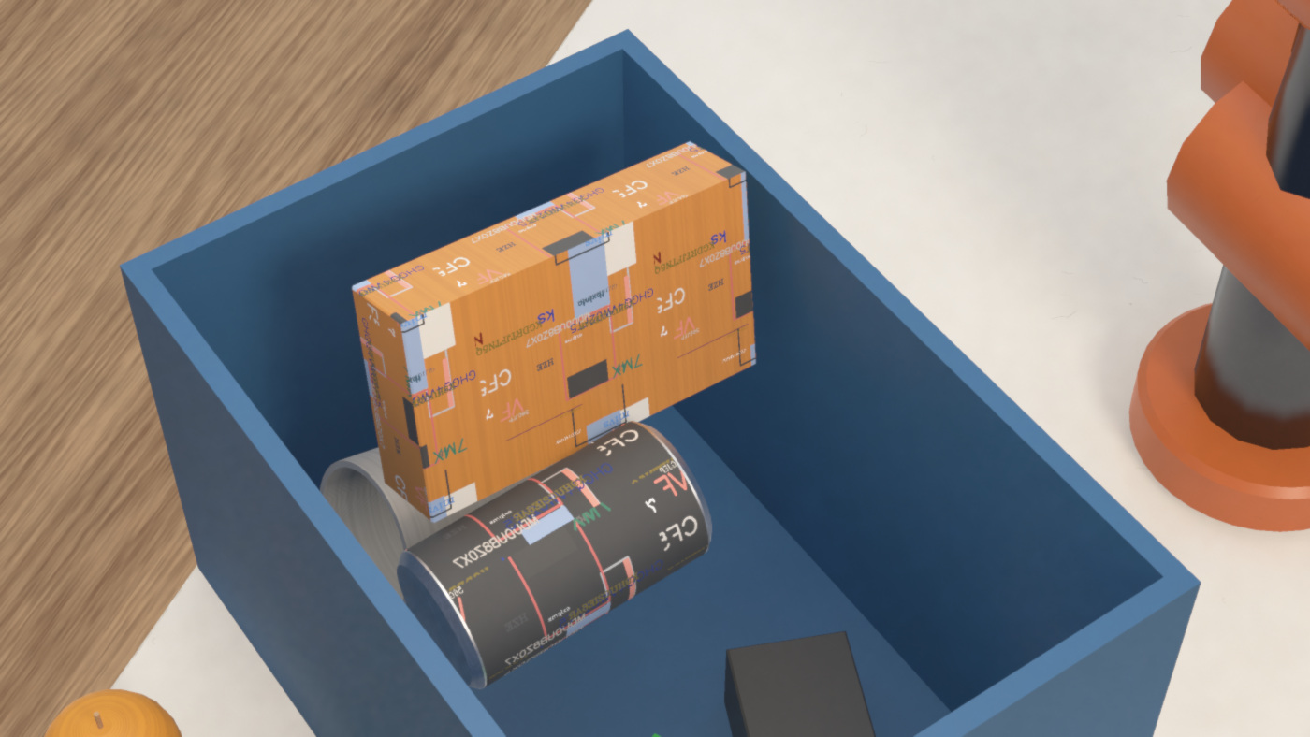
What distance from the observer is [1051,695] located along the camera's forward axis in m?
0.853

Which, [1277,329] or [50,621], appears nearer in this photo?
[1277,329]

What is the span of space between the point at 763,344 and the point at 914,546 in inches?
4.69

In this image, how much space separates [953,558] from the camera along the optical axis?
1012 millimetres

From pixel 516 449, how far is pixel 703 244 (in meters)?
0.118

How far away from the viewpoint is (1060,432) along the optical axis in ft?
3.929

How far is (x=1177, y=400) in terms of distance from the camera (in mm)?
1166

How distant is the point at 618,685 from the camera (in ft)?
3.593

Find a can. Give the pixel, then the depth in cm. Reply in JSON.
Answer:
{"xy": [556, 552], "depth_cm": 94.8}

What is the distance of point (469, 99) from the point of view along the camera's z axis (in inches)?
93.14

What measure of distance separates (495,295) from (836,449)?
21.2 cm

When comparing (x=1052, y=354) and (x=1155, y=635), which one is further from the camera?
(x=1052, y=354)

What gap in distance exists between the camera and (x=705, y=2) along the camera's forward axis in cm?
141.5

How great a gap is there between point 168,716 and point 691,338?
0.955ft

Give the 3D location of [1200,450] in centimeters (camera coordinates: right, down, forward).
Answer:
(27.0, 4.1, 114.6)

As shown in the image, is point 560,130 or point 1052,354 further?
point 1052,354

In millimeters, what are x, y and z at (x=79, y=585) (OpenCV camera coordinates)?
(-492, 186, 1976)

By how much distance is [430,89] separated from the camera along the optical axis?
2.376 metres
